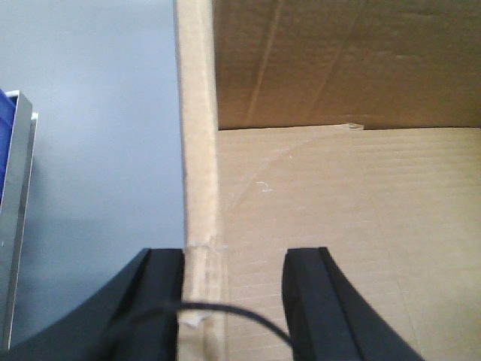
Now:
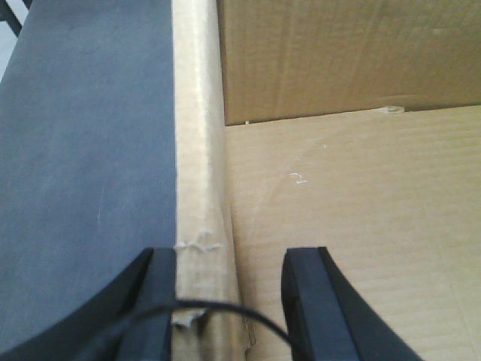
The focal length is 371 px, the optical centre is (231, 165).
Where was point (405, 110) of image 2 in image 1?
[364, 128]
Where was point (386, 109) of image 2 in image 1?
[347, 126]
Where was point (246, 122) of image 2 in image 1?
hidden
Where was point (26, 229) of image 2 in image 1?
out of view
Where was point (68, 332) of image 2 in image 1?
on the gripper
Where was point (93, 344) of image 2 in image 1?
on the gripper
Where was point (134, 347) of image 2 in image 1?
on the gripper
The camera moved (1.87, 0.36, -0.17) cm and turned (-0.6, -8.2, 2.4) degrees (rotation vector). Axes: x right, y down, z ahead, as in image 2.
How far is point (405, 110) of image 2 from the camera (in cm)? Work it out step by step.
Same point in image 1: (364, 128)
Lens distortion: small
With the camera's turn undone = (364, 128) rotated by (0.6, 8.2, -2.4) degrees = (426, 114)
Disparity in x = 426 − 405 = 21 px
Pixels from centre = 426 − 231 = 195 px
Depth = (focal length × move right − pixels from centre × move ahead) ÷ disparity = (371 × 1.87 − 195 × (-0.17)) ÷ 21 = (693.77 − (-33.15)) ÷ 21 = 726.92 ÷ 21 = 34.6 cm
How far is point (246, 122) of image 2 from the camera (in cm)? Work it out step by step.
Same point in image 1: hidden, so can't triangulate
Estimated depth ≈ 33.4 cm
